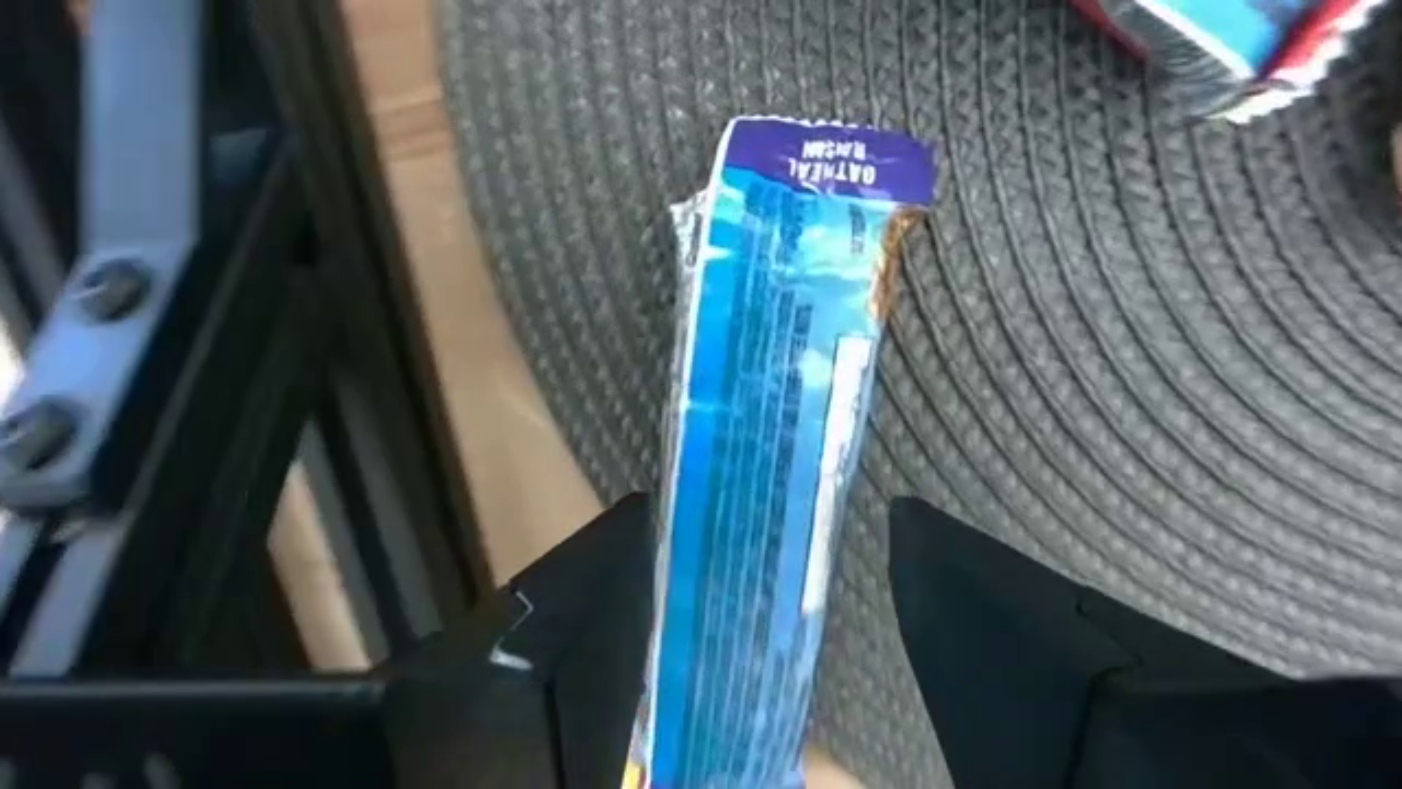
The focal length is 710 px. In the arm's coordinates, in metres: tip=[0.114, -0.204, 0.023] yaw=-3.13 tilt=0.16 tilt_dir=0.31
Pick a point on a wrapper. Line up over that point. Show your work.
Wrapper: pixel (820, 187)
Where the gripper would land: (772, 524)
Offset right in the image ≈ 0.005 m
Offset up in the image ≈ 0.049 m
Image right, in the arm's axes = (cos(yaw), sin(yaw)) = (cos(-3.13), sin(-3.13)) = (-1.000, -0.012)
Image up, in the arm's axes = (-sin(yaw), cos(yaw)) = (0.012, -1.000)
Move = offset right · image right + offset up · image up = 0.005 · (-1.000, -0.012) + 0.049 · (0.012, -1.000) = (-0.004, -0.049) m
New position = tip + move = (0.114, -0.204) + (-0.004, -0.049) = (0.110, -0.253) m
Length of the move = √((-0.004)² + (-0.049)²) = 0.049 m
Lined up before moving (within 0.02 m)? 0.049 ≥ 0.02, so no
